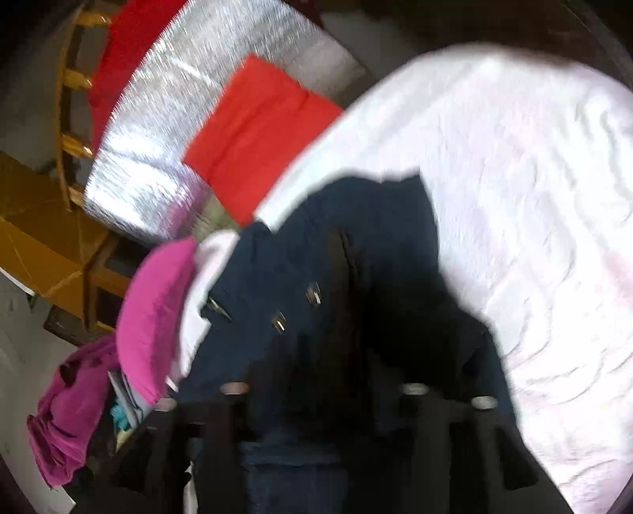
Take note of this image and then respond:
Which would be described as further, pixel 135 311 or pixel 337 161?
pixel 135 311

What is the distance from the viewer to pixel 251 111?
50.8 cm

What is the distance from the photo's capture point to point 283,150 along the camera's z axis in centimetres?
49.8

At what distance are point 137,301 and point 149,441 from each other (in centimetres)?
51.6

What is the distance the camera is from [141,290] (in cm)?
43.3

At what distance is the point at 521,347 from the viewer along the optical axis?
0.320ft

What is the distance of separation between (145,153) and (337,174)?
2.368ft

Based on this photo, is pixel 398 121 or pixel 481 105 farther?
pixel 398 121

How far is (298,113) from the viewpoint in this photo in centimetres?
47.9

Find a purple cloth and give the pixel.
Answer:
(63,411)

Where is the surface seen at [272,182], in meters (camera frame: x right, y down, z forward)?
(-0.107, -0.211, 0.516)

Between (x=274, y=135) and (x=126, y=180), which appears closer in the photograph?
(x=274, y=135)

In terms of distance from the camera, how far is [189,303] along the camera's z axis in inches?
18.56

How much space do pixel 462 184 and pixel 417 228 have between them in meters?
0.060

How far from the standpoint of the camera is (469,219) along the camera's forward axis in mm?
154

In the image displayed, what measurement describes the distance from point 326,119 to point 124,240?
910 millimetres

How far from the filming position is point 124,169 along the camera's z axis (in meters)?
0.590

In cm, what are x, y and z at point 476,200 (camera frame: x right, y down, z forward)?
(12.0, -5.8, 15.3)
